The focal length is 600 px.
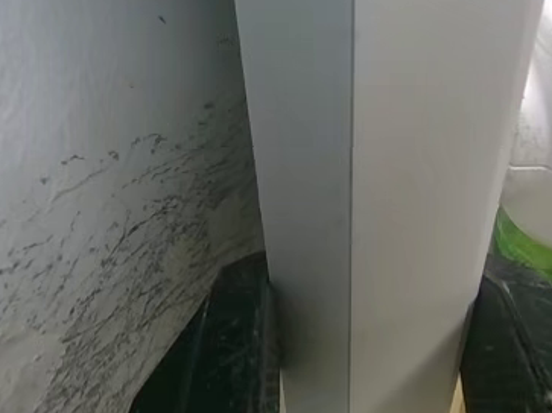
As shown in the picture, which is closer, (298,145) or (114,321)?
(298,145)

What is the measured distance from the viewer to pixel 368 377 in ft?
0.28

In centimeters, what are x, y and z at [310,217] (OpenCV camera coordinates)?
(0.4, 0.1, 7.2)

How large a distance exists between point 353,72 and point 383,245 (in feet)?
0.07

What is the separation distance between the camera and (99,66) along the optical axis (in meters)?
0.08

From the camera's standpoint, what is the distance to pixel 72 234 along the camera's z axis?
3.25 inches

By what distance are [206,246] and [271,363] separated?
0.04 m

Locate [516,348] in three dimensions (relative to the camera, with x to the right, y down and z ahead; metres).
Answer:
(0.027, 0.016, 0.066)

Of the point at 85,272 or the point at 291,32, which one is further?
the point at 85,272

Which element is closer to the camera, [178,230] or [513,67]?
[513,67]

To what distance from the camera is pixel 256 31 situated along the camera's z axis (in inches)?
2.44

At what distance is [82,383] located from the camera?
0.307 feet

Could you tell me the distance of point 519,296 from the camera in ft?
0.24

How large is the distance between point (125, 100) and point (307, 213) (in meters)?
0.03

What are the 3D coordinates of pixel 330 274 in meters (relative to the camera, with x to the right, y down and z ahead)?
(0.007, 0.009, 0.075)

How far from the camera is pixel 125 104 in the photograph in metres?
0.08

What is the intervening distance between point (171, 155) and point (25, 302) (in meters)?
0.03

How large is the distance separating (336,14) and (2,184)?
0.140 feet

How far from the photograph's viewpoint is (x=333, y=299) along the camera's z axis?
0.08 m

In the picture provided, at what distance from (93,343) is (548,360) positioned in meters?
0.07

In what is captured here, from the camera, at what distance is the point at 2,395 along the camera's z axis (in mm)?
79
